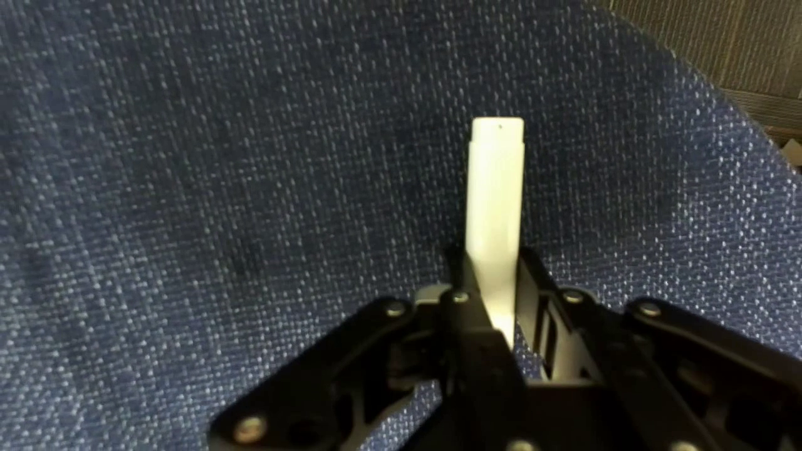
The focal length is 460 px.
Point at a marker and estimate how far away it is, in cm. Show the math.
Location: (494, 200)
Opposite edges: (465, 231), (520, 234)
Span in the image = sqrt((520 - 465)^2 + (234 - 231)^2) = 55 px
Physical span: about 1.8 cm
Depth = focal length * physical span / span in the image = 460 * 1.8 / 55 = 15.1 cm
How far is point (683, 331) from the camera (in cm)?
11.1
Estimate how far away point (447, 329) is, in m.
0.109
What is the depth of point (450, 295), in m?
0.128
